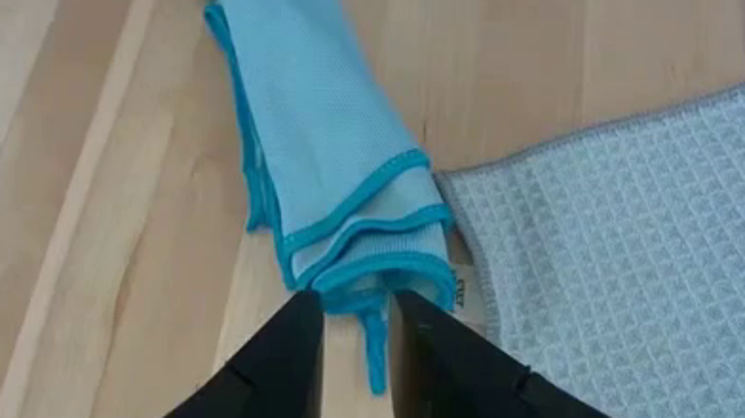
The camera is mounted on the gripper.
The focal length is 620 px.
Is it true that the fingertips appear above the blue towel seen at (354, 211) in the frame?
no

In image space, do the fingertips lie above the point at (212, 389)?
yes

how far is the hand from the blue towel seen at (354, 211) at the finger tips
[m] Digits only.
0.130

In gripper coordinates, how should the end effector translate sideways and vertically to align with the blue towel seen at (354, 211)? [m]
0.010 right and 0.024 down

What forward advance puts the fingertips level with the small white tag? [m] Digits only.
0.120

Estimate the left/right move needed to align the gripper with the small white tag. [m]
0.055 right

